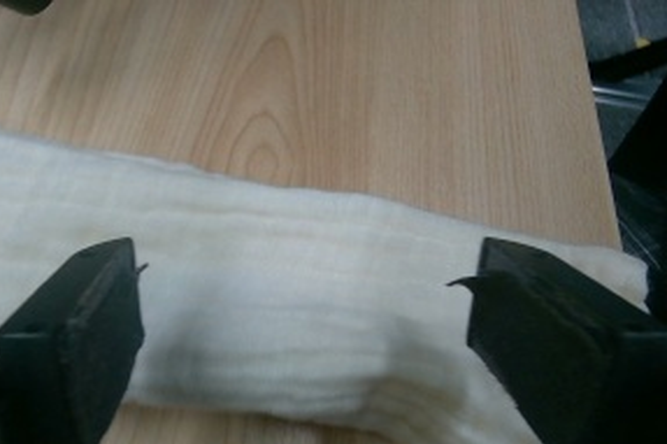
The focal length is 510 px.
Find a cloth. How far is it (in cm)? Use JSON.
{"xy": [305, 312], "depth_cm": 13.2}
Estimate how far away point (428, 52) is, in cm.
18.6
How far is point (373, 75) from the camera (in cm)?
17.9
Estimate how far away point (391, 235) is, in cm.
13.7
